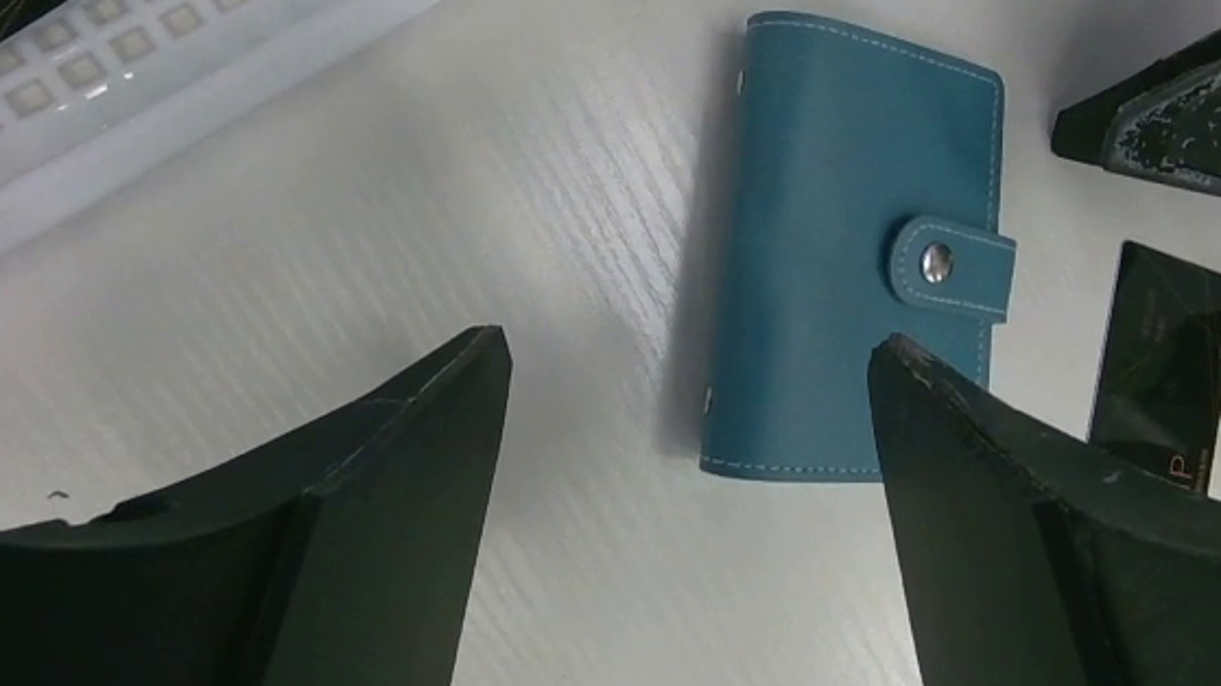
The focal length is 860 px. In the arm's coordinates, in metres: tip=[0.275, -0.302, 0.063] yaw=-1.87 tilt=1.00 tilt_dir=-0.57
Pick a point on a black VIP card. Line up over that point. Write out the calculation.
Black VIP card: at (1163, 374)
Spot straight below the gripper: (603, 346)
Offset right in the image ≈ 0.179 m
Offset up in the image ≈ -0.012 m
Image right, in the arm's axes = (cos(yaw), sin(yaw)) = (cos(-1.87), sin(-1.87)) = (-0.295, -0.956)
Image up, in the arm's axes = (-sin(yaw), cos(yaw)) = (0.956, -0.295)
Move = offset right × image right + offset up × image up = 0.179 × (-0.295, -0.956) + (-0.012) × (0.956, -0.295) = (-0.064, -0.168) m
Target = tip + move = (0.275, -0.302) + (-0.064, -0.168) = (0.211, -0.470) m
Distance to move = √((-0.064)² + (-0.168)²) = 0.180 m
Lined up already (within 0.02 m)? 0.180 ≥ 0.02, so no
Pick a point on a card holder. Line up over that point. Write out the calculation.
Card holder: at (868, 188)
Spot straight below the gripper: (603, 346)
Offset right in the image ≈ 0.058 m
Offset up in the image ≈ 0.037 m
Image right, in the arm's axes = (cos(yaw), sin(yaw)) = (cos(-1.87), sin(-1.87)) = (-0.295, -0.956)
Image up, in the arm's axes = (-sin(yaw), cos(yaw)) = (0.956, -0.295)
Move = offset right × image right + offset up × image up = 0.058 × (-0.295, -0.956) + 0.037 × (0.956, -0.295) = (0.018, -0.066) m
Target = tip + move = (0.275, -0.302) + (0.018, -0.066) = (0.293, -0.368) m
Distance to move = √(0.018² + (-0.066)²) = 0.068 m
Lined up already (within 0.02 m)? 0.068 ≥ 0.02, so no
